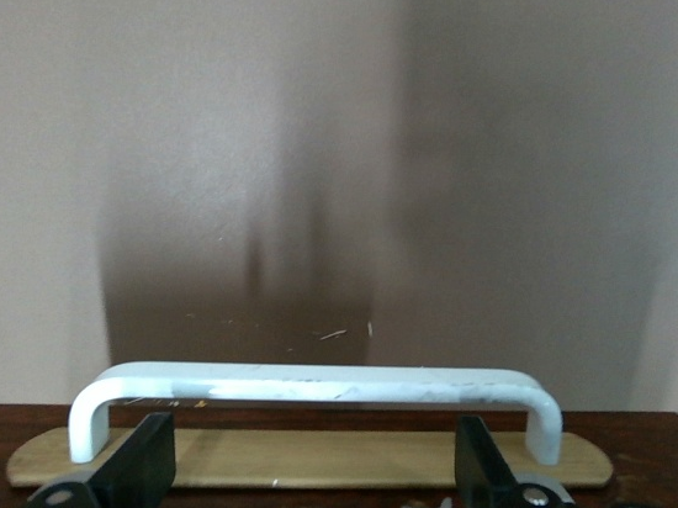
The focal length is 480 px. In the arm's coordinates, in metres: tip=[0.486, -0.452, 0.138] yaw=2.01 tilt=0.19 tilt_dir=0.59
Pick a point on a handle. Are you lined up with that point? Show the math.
Handle: at (318, 384)
Spot straight below the gripper: (323, 281)
Offset right in the image ≈ 0.001 m
Offset up in the image ≈ 0.016 m, ignoring height (the point only appears below the landing spot because of the viewpoint)
Image right, in the arm's axes = (cos(yaw), sin(yaw)) = (cos(2.01), sin(2.01)) = (-0.425, 0.905)
Image up, in the arm's axes = (-sin(yaw), cos(yaw)) = (-0.905, -0.425)
Move = offset right × image right + offset up × image up = 0.001 × (-0.425, 0.905) + 0.016 × (-0.905, -0.425) = (-0.015, -0.006) m
Goal = tip + move = (0.486, -0.452) + (-0.015, -0.006) = (0.471, -0.458) m
Distance to move = √((-0.015)² + (-0.006)²) = 0.016 m
Lined up (within 0.02 m)? 0.016 < 0.02, so yes
